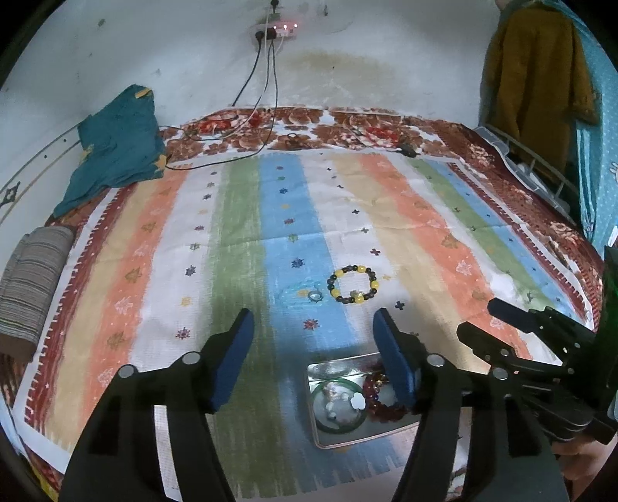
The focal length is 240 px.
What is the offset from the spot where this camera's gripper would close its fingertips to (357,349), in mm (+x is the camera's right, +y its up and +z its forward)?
(61, -94, 173)

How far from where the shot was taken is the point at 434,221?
0.517 m

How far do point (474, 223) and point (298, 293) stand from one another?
523 mm

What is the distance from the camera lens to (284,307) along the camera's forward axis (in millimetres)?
344

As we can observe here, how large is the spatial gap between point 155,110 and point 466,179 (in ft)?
4.392

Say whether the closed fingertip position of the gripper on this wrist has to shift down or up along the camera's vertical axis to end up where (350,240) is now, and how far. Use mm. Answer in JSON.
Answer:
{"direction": "up", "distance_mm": 62}

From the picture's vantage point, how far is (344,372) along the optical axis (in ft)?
0.846

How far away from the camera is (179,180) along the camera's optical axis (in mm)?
579

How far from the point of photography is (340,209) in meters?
0.515

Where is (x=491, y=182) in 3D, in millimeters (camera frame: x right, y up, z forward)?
(755, 306, 766)

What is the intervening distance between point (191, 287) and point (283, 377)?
205mm

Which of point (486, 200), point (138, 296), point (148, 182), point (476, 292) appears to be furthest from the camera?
point (486, 200)

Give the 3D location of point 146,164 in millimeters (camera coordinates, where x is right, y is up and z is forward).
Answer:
(-558, 304, 612)

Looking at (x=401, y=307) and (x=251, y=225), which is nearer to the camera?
(x=401, y=307)

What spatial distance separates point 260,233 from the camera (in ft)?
1.482

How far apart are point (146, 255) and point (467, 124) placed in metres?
1.575

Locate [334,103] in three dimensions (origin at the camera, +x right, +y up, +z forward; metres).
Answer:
(0.097, 0.679, 0.907)

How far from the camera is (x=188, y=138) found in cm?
75.1

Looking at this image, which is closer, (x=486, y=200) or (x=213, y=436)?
(x=213, y=436)

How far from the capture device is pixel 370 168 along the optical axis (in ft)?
2.230

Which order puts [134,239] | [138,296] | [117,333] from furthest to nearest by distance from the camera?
[134,239] > [138,296] > [117,333]

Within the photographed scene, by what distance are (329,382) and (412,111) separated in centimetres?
122.0

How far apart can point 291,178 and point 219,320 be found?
1.378 ft

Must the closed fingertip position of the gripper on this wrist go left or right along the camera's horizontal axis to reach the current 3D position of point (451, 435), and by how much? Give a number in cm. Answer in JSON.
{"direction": "right", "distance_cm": 3.5}

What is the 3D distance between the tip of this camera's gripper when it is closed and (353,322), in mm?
221

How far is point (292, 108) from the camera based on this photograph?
2.864ft

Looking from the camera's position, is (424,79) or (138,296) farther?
(424,79)
